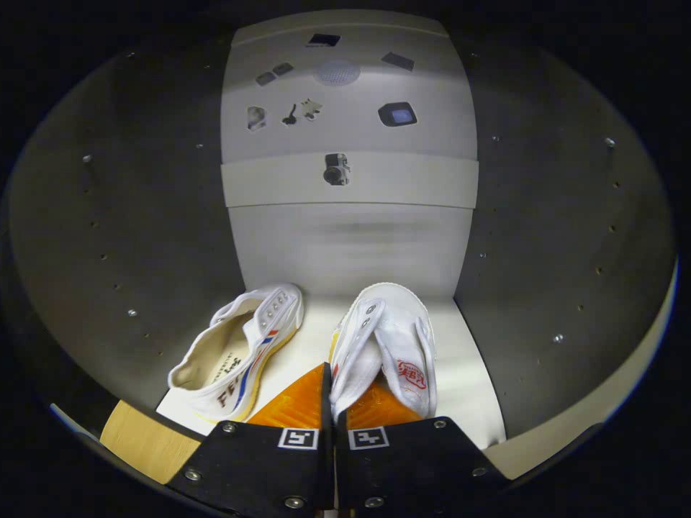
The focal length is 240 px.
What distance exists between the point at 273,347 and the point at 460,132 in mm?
374

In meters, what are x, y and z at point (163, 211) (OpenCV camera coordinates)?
(-0.187, -0.059, 0.188)

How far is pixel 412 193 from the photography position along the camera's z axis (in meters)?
0.282

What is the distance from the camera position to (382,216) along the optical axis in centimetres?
29.9

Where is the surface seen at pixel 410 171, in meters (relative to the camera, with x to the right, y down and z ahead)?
(0.083, -0.126, 0.271)

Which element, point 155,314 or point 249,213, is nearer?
point 155,314

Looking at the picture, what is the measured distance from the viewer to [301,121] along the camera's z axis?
25.4 cm

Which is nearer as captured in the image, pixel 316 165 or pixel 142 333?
pixel 142 333

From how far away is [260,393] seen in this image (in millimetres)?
193

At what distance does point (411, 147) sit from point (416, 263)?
18.2 cm

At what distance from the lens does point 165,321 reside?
0.188 meters

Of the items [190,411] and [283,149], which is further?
[283,149]

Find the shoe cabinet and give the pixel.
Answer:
[116,237]

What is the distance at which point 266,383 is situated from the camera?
20.7 centimetres

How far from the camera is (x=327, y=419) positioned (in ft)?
0.240

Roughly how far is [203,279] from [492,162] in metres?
0.386

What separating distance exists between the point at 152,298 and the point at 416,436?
0.815ft

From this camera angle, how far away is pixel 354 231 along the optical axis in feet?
1.022
